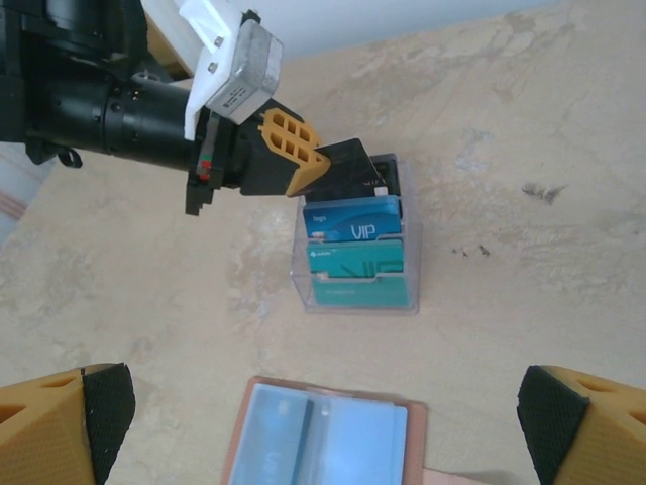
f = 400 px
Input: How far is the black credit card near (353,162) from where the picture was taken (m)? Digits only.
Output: 0.316
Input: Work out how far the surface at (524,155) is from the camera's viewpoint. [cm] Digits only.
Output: 37.6
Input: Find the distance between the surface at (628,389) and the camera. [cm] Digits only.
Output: 7.7
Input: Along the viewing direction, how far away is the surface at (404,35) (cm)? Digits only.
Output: 53.7
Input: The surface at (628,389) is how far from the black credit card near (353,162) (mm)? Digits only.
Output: 258
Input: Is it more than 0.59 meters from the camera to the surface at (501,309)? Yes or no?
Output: no
